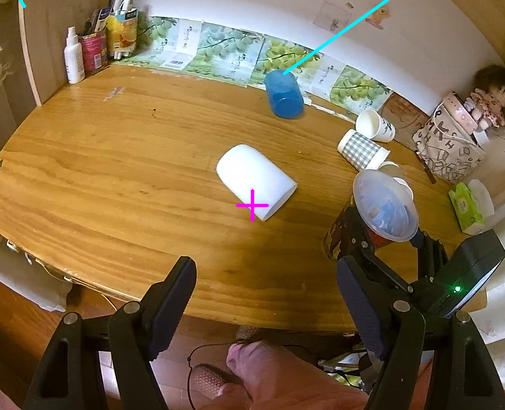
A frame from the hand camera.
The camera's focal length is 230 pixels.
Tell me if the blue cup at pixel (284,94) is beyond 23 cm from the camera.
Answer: Yes.
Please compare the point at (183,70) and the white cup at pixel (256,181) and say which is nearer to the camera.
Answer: The white cup at pixel (256,181) is closer.
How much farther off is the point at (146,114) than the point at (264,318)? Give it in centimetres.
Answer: By about 11.0 cm.
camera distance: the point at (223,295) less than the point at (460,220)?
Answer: Yes.
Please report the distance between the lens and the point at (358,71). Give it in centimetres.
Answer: It's roughly 47.1 cm from the lens.
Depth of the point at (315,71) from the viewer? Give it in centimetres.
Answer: Around 50.0 cm.
